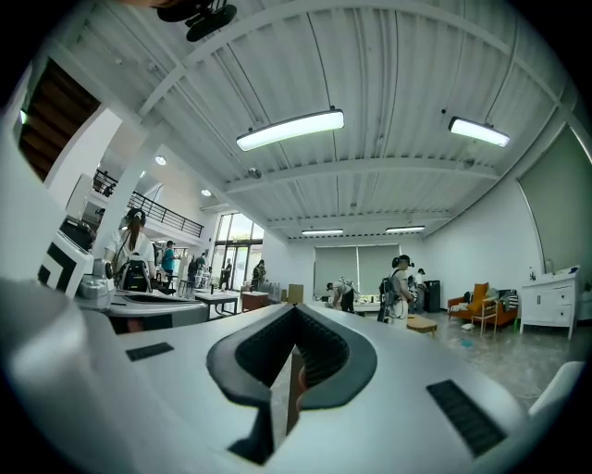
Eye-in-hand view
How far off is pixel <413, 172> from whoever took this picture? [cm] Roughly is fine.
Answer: approx. 191 centimeters
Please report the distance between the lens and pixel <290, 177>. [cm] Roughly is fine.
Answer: approx. 214 centimeters
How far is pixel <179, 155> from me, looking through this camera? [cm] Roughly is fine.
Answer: approx. 160 centimeters
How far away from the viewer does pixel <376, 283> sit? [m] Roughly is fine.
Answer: approx. 4.89 meters
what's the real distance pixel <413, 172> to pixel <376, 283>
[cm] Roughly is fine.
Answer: approx. 435 centimeters
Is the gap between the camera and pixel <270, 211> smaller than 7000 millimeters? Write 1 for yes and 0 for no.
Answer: 1
